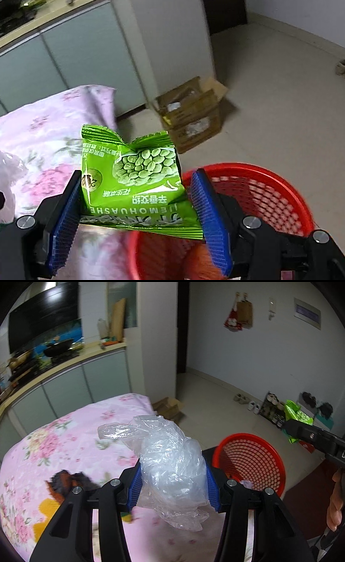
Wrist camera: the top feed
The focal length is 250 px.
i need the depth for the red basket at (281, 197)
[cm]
The z-distance from the camera to the red basket at (281, 197) is 27.4 centimetres.
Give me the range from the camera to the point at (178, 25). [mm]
Measured from the camera, the point at (178, 25) is 969 millimetres away.
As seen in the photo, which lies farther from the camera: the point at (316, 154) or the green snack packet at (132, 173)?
Seen from the camera, of the point at (316, 154) and the green snack packet at (132, 173) the further one is the point at (316, 154).
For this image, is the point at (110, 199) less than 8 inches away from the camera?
yep
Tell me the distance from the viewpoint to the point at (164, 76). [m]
The distance between the lens and the point at (164, 76) is 1.101 metres.
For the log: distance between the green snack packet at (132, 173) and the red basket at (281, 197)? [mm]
As the crow flies, the green snack packet at (132, 173) to the red basket at (281, 197) is 236 millimetres.
